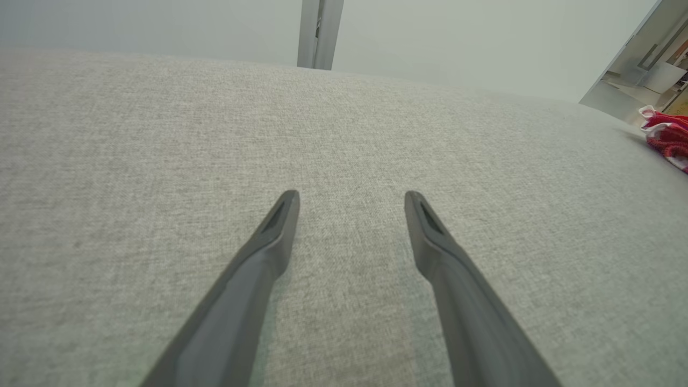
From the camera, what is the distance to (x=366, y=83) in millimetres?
253

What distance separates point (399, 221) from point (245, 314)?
7.9 centimetres

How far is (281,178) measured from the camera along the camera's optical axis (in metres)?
0.127

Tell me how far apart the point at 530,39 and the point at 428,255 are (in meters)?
0.854

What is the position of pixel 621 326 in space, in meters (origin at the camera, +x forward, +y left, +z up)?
(0.107, -0.123, -0.063)

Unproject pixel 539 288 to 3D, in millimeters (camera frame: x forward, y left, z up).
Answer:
(112, -86, -46)

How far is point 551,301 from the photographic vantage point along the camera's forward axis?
108 millimetres

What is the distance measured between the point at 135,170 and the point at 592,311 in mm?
210

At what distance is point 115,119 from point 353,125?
135 millimetres

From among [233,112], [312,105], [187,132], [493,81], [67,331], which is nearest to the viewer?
[67,331]

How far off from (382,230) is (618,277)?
0.129 m

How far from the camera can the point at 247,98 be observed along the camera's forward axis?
179 millimetres

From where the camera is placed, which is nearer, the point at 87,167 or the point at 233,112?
the point at 87,167

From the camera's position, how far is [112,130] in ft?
0.416

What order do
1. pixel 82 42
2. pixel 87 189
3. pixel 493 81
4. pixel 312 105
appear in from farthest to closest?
pixel 493 81 → pixel 82 42 → pixel 312 105 → pixel 87 189

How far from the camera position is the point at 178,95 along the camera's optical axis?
0.536 feet

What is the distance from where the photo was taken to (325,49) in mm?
541

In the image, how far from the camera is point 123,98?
151 mm

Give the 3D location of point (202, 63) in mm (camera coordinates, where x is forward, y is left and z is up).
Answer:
(216, 119, 103)

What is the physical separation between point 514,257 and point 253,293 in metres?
0.117

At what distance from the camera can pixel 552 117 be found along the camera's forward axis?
305mm

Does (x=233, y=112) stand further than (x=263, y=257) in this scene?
Yes
